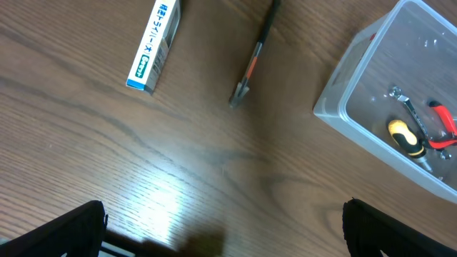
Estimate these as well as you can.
### left or right of the jaws: the box at (166, 14)
left

### What forward distance along the tool axis separates the fingertips from the screwdriver at (403, 136) in cm? A rough figure will do. Number only.
27

### How far forward is the box at (166, 14), measured from the fingertips along where the gripper points in cm? A rough figure will do. Number only.
23

### Do we move right or left to line up with the screwdriver at (403, 136)?
right

